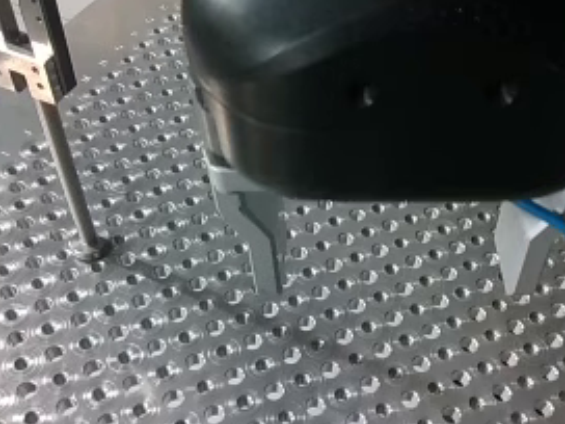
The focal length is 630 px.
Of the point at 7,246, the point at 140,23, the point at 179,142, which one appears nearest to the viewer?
the point at 7,246

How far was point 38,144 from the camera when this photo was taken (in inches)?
15.62

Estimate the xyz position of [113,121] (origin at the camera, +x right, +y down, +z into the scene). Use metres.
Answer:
(-0.105, -0.056, 0.413)

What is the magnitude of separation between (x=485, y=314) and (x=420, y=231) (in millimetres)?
63

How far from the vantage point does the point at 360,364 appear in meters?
0.30

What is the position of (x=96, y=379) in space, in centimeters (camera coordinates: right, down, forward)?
(-8.4, 7.6, 29.3)

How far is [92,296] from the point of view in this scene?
32.4 cm

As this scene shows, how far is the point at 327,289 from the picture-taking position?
0.33 metres

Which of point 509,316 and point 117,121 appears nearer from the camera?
point 509,316

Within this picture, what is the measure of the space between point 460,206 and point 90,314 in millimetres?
214

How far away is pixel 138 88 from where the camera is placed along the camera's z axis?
1.433 ft

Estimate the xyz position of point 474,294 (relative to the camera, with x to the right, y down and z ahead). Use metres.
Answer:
(0.103, 0.044, 0.329)

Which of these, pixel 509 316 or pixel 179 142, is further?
pixel 179 142

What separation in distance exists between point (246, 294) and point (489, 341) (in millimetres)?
127

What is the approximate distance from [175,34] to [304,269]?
0.23m

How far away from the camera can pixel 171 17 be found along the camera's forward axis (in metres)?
0.50

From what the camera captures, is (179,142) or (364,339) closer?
(364,339)

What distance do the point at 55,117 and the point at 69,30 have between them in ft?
0.75

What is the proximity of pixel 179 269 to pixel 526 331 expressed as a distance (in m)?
0.18

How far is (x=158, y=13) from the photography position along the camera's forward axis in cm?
49.9

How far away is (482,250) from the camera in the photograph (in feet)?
1.15

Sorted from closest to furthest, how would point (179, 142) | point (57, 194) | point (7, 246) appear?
point (7, 246)
point (57, 194)
point (179, 142)

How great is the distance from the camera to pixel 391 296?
327mm
